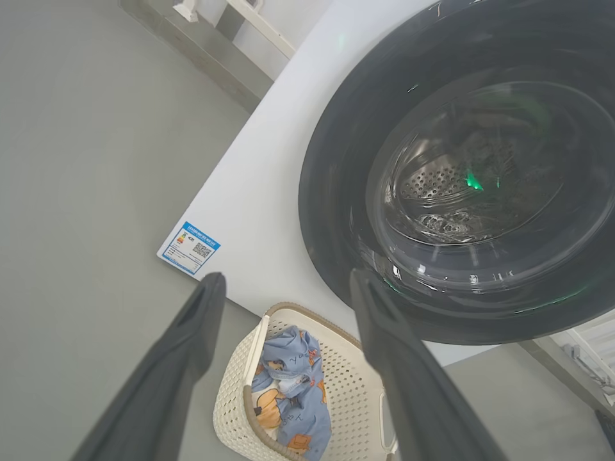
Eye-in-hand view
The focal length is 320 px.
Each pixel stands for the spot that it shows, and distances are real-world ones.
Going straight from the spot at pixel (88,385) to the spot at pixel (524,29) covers 60.5 cm.
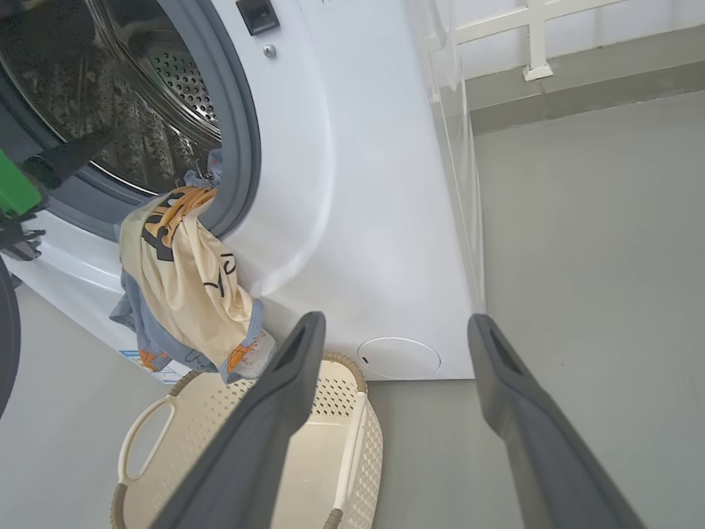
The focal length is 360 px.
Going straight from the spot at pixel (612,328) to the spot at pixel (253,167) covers 47.1 cm.
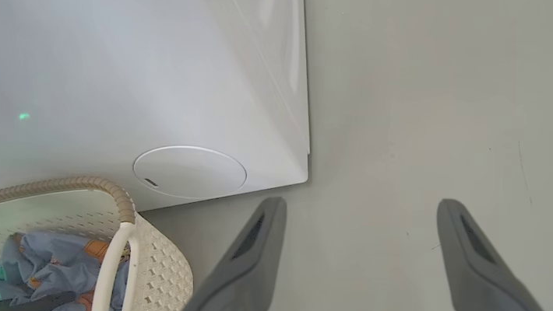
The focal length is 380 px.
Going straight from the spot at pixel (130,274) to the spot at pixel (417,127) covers 31.2 cm.
